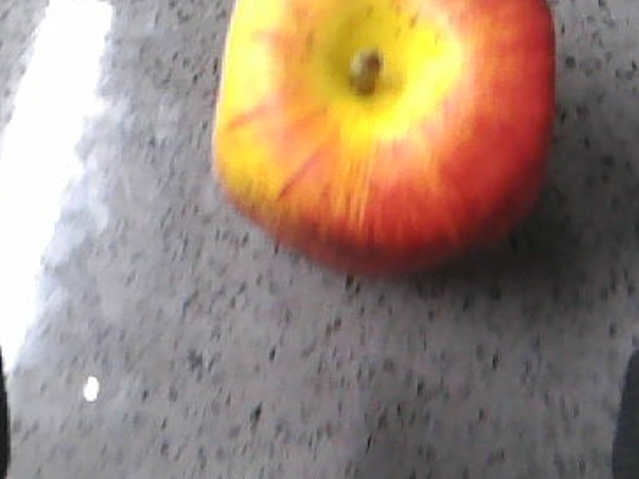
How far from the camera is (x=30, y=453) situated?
0.732 feet

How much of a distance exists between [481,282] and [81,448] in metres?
0.11

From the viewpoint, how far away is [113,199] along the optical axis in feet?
0.75

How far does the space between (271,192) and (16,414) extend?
107mm

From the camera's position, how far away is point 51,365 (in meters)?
0.23

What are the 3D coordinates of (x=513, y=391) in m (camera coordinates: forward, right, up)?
(0.211, 0.047, -0.036)

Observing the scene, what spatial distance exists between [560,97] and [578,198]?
2.6cm

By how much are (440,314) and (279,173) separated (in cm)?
7.3

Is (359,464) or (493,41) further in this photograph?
(359,464)

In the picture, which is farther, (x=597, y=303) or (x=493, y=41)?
(x=597, y=303)

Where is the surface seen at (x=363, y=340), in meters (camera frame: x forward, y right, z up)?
(0.217, 0.011, -0.025)

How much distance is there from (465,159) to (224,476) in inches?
4.18

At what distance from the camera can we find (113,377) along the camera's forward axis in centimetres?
22.3

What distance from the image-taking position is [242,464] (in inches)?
8.53

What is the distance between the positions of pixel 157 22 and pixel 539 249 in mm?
118

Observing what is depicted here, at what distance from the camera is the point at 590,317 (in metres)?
0.21

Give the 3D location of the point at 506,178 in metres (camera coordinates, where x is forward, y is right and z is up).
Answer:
(0.159, 0.034, 0.011)

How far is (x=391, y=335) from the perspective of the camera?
217mm

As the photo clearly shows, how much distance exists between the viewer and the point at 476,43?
6.23 inches

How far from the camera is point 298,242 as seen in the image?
0.17m

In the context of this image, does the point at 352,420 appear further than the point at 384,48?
Yes
